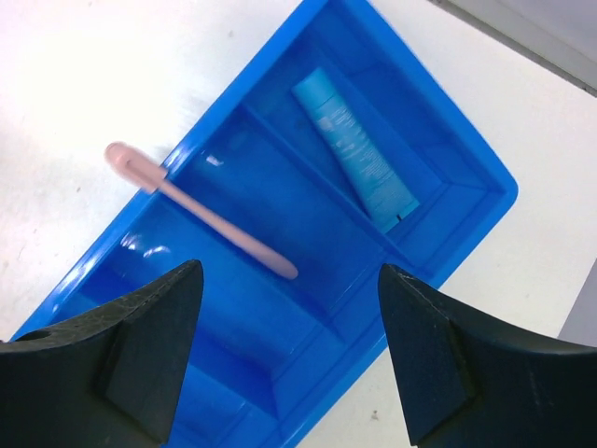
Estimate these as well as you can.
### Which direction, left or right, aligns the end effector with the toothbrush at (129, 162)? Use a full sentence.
To line up with the toothbrush at (129, 162), the gripper must shift left.

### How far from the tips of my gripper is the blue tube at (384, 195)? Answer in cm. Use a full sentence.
The gap from the gripper tips to the blue tube at (384, 195) is around 18.6 centimeters.

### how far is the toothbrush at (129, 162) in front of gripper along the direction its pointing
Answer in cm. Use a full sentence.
The fingertips would draw even with the toothbrush at (129, 162) after a forward move of 6.0 centimeters.

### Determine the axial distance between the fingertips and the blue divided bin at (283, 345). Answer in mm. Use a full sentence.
Looking down the gripper's axis, the fingertips are behind the blue divided bin at (283, 345) by 50 millimeters.

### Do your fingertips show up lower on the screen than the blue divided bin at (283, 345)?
No.

